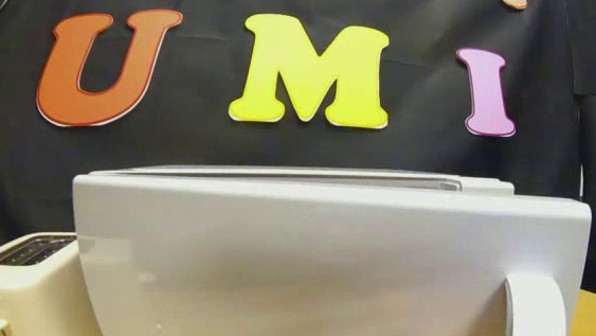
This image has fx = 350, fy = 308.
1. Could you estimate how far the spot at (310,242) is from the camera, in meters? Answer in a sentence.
The depth of the spot at (310,242) is 0.130 m.
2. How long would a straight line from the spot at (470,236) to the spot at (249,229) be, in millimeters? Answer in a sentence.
Taking depth into account, the spot at (470,236) and the spot at (249,229) are 89 mm apart.
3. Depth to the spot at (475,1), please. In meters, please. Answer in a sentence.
The spot at (475,1) appears at a camera distance of 0.816 m.
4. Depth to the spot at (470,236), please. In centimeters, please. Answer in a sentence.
In this image, the depth of the spot at (470,236) is roughly 11.2 cm.
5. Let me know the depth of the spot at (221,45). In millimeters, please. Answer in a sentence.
Along the camera's viewing axis, the spot at (221,45) is 675 mm out.
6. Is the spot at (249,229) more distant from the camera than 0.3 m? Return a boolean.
false
